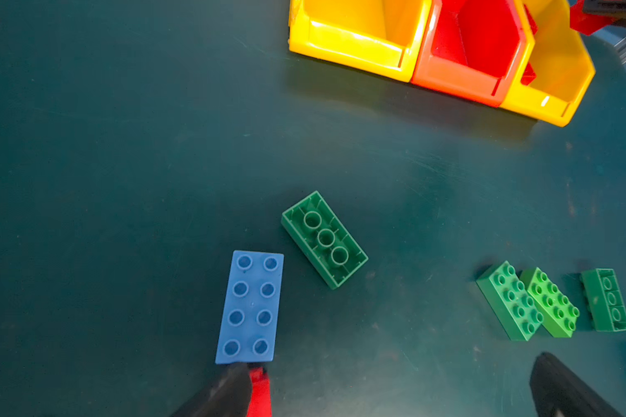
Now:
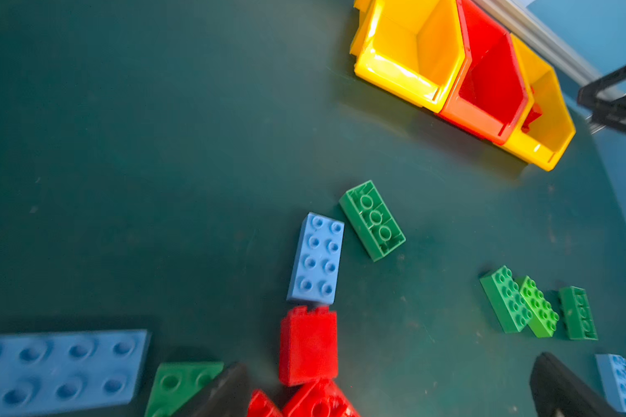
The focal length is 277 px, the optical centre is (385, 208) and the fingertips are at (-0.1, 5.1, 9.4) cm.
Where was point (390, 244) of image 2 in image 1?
[350, 266]
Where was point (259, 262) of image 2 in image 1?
[180, 320]
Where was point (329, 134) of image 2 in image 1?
[266, 137]
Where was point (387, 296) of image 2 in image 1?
[354, 327]
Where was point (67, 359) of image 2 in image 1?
out of view
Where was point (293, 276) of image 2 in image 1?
[220, 334]
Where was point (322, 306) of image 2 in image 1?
[255, 368]
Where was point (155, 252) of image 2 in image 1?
[40, 338]
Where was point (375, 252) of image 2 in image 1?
[330, 281]
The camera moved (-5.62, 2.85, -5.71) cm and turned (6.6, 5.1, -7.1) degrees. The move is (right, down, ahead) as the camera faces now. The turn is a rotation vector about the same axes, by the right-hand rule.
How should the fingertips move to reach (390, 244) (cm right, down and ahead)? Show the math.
Same point in image 1: (350, 266)
Lens distortion: small
With the camera's turn undone = (350, 266) rotated by (-6.6, -5.1, 7.1) degrees = (314, 295)
Shift in x = 314 - 390 = -76 px
Pixels from centre = 314 - 385 = -71 px
Depth = (focal length * move right - pixels from centre * move ahead) / shift = (277 * (-5.62) - (-71) * (-5.71)) / (-76) = (-1556.74 - 405.41) / (-76) = -1962.15 / (-76) = 25.8 cm
Right of the camera ≈ 0.5 cm
Down from the camera ≈ 3.1 cm
From the fingertips = (right, down, depth) - fingertips = (0.5, 3.1, 25.8) - (-0.1, 5.1, 9.4) = (0.6, -2.0, 16.4) cm
Would the fingertips close on that exact spot? no
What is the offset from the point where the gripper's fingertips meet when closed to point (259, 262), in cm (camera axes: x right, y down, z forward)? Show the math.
Same point in image 1: (180, 320)
Lens distortion: small
With the camera's turn undone = (180, 320) rotated by (-6.6, -5.1, 7.1) degrees = (110, 338)
Shift in x = 110 - 259 = -149 px
Pixels from centre = 110 - 385 = -275 px
Depth = (focal length * move right - pixels from centre * move ahead) / shift = (277 * (-5.62) - (-275) * (-5.71)) / (-149) = (-1556.74 - 1570.25) / (-149) = -3126.99 / (-149) = 21.0 cm
Right of the camera ≈ -9.6 cm
Down from the camera ≈ 3.8 cm
From the fingertips = (right, down, depth) - fingertips = (-9.6, 3.8, 21.0) - (-0.1, 5.1, 9.4) = (-9.5, -1.3, 11.6) cm
Would the fingertips close on that exact spot? no
